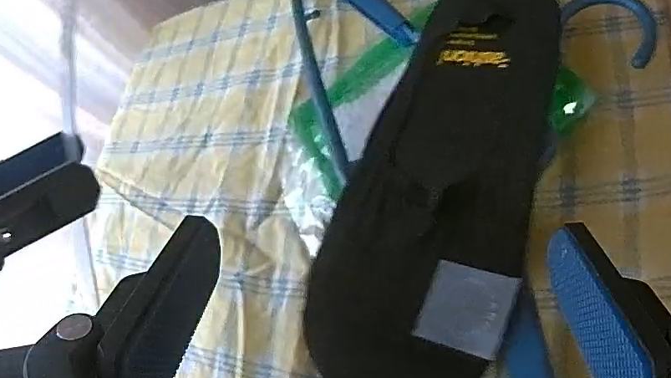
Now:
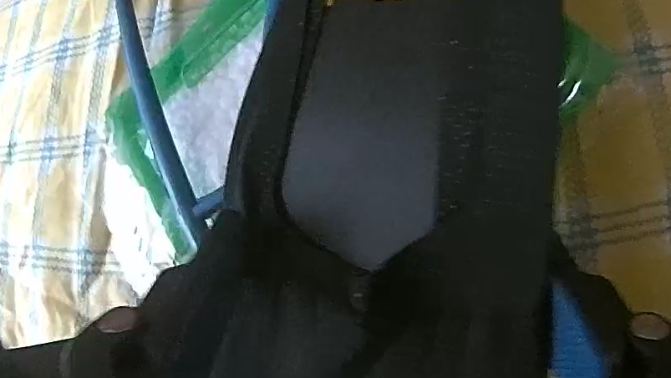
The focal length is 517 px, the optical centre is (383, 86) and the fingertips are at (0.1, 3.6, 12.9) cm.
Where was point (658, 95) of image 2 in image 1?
[628, 121]
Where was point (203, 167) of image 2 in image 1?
[353, 146]
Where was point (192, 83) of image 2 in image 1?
[350, 100]
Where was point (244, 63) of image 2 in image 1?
[384, 90]
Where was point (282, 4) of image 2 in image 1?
[410, 64]
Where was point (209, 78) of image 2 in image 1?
[361, 98]
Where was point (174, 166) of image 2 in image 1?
[337, 144]
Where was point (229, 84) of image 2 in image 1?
[373, 102]
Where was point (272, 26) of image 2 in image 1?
[403, 75]
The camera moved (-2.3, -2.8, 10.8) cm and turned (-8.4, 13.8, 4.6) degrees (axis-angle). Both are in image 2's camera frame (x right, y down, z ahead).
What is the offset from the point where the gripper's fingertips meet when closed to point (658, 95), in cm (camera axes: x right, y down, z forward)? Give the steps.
Same point in image 1: (628, 121)
Lens distortion: significant, but it mostly cancels in the depth
With the camera's turn undone = (628, 121) rotated by (8.4, -13.8, -4.6) degrees = (488, 31)
Parallax in x = 488 − 658 = -170 px
Pixels from centre = 488 − 383 = 105 px
Depth = (focal length × move right − pixels from centre × move ahead) / parallax = (517 × (-2.3) − 105 × 10.8) / (-170) = (-1189.1 − 1134) / (-170) = -2323.1 / (-170) = 13.7 cm
Right of the camera ≈ 8.2 cm
Down from the camera ≈ 0.3 cm
Offset = (right, down, depth) − fingertips = (8.2, 0.3, 13.7) − (0.1, 3.6, 12.9) = (8.1, -3.3, 0.8) cm
Would the fingertips close on that exact spot? no
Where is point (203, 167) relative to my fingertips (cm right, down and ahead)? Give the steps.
Same point in image 1: (353, 146)
Lens distortion: small
With the camera's turn undone = (353, 146) rotated by (8.4, -13.8, -4.6) degrees = (226, 78)
Parallax in y = 78 − 167 = -89 px
Pixels from centre = 78 − 86 = -8 px
Depth = (focal length × move down − pixels from centre × move ahead) / parallax = (517 × (-2.8) − (-8) × 10.8) / (-89) = (-1447.6 − (-86.4)) / (-89) = -1361.2 / (-89) = 15.3 cm
Right of the camera ≈ -5.6 cm
Down from the camera ≈ 2.5 cm
Offset = (right, down, depth) − fingertips = (-5.6, 2.5, 15.3) − (0.1, 3.6, 12.9) = (-5.7, -1.1, 2.4) cm
Would the fingertips close on that exact spot? no
